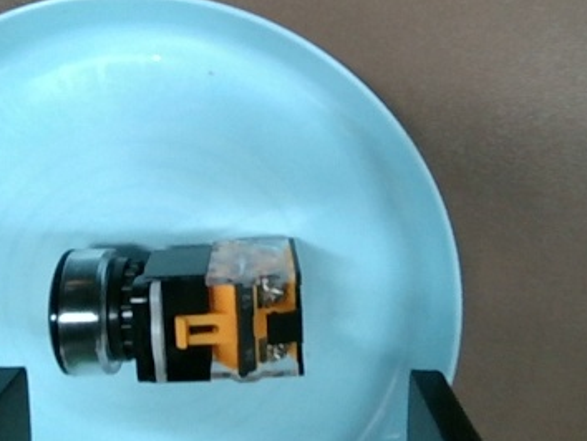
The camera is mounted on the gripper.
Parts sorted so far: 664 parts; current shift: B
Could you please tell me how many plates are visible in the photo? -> One plate
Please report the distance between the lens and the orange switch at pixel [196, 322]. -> 16.7 cm
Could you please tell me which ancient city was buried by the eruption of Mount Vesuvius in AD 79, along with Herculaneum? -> Pompeii was buried by that eruption.
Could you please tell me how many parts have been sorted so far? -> 664 parts
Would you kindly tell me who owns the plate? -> The photo can't tell me that.
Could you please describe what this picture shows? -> A black and orange switch-like part with a shiny metal collar and a clear cover lies on a light blue plate on a brown surface, with dark gripper fingertips at the lower edges.
